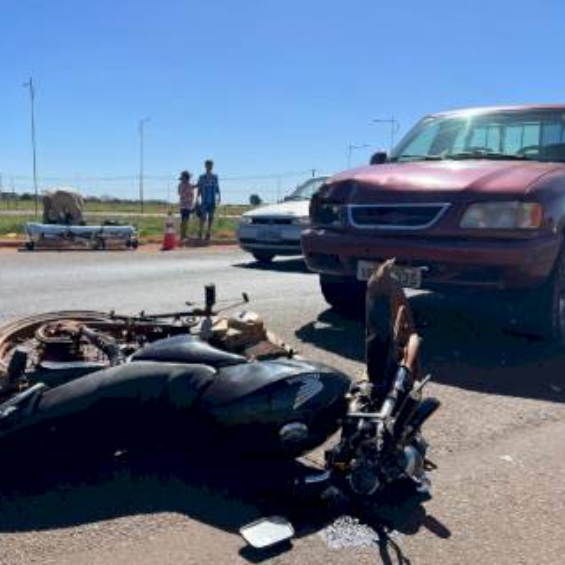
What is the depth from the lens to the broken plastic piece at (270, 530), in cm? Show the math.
Edges: (244, 540), (291, 522)
Actual size across the view ≈ 17.8 cm
Size in the image = sqrt((291 - 244)^2 + (540 - 522)^2) = 50 px
Focal length ≈ 730 px
Distance = focal length * actual size / size in the image = 730 * 17.8 / 50 = 259.9 cm
